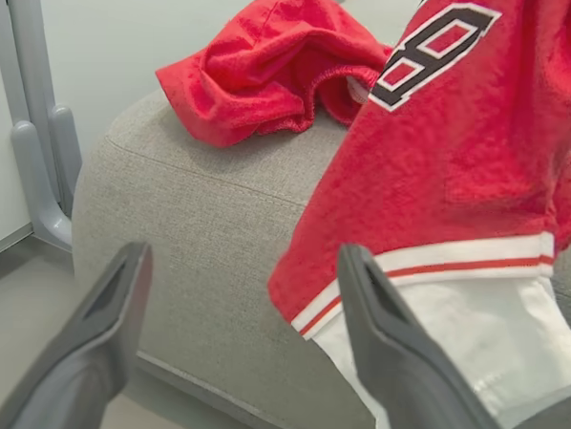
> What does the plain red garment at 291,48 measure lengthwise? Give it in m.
It measures roughly 0.155m.
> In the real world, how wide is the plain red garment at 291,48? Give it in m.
Close to 0.101m.
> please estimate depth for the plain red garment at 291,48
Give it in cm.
About 34.4cm from the camera.
